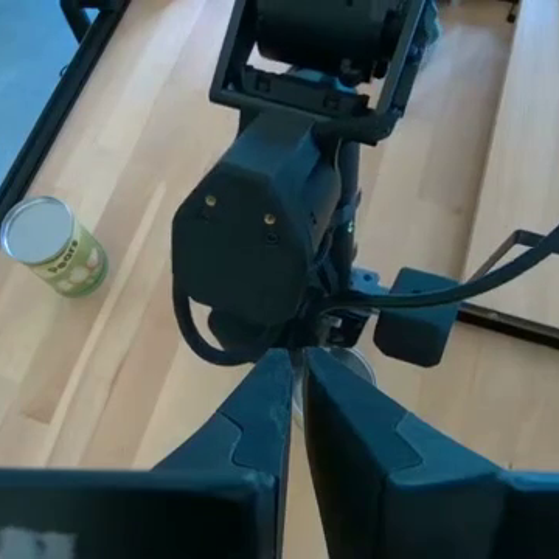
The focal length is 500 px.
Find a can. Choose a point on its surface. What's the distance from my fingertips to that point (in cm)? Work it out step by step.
Where the fingertips would meet: pixel (291, 372), depth ~ 11.0 cm
Can: pixel (45, 239), depth ~ 45.3 cm
Forward = object depth - fingertip depth = 45.3 - 11.0 = 34.3 cm
Right of the fingertips ~ -19.0 cm
Down from the fingertips ~ -5.9 cm
Total distance = sqrt(forward**2 + right**2 + down**2) = sqrt(34.3**2 + (-19.0)**2 + (-5.9)**2) = 39.7 cm
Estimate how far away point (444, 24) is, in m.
0.62
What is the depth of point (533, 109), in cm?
51.8
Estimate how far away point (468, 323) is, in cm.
49.2
